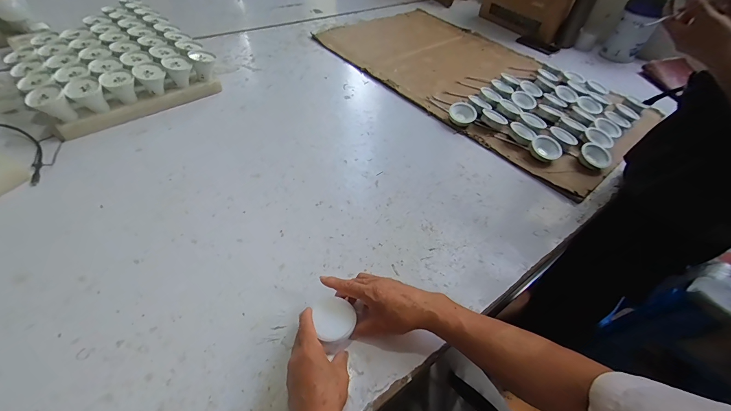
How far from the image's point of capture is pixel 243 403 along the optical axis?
39.4cm

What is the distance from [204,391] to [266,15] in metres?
1.43

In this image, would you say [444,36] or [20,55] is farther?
[444,36]

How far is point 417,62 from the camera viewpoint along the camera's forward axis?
1.08 metres

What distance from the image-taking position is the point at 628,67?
3.863ft

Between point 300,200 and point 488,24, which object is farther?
point 488,24

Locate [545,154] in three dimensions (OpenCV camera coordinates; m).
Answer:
(0.438, -0.123, 0.760)

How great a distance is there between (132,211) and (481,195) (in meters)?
0.69

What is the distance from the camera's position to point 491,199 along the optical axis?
2.192 feet

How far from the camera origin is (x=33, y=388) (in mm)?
389

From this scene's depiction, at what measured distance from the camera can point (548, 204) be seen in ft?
2.22

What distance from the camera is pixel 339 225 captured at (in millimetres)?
598

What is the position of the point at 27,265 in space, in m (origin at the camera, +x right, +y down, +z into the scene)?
(-0.539, 0.095, 0.499)

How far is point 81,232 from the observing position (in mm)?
543

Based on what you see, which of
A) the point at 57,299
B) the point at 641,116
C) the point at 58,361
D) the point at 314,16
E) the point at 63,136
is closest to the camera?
the point at 58,361

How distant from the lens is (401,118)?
32.26 inches

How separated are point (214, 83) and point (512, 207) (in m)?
0.80

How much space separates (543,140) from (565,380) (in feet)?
1.93

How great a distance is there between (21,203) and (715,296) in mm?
1533

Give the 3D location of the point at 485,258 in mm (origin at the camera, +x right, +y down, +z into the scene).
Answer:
(220, 97, 572)

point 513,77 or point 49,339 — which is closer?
point 49,339

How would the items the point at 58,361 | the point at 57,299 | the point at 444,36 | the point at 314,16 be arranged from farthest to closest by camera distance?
1. the point at 314,16
2. the point at 444,36
3. the point at 57,299
4. the point at 58,361

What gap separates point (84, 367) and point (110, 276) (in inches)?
5.44
